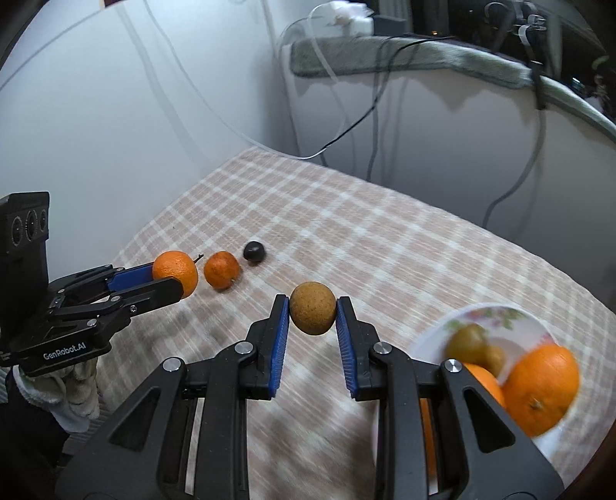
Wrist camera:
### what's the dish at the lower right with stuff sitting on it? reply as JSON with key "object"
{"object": "plate"}

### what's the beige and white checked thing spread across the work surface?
a tablecloth

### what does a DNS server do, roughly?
It translates domain names into IP addresses.

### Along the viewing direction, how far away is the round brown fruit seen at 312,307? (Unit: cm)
The range from the camera to the round brown fruit seen at 312,307 is 10.9 centimeters.

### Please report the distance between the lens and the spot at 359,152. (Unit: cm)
Relative to the camera, the spot at 359,152 sits at a depth of 46.2 centimeters.

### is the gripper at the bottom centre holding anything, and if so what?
Yes, it's holding a small round brown object that looks like a fruit between its two fingertips.

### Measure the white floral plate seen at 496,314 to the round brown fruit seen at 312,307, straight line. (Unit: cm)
A straight line from the white floral plate seen at 496,314 to the round brown fruit seen at 312,307 would be 15.4 centimeters long.

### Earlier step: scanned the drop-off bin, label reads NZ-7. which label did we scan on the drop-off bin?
The drop-off bin's label was NZ-7.

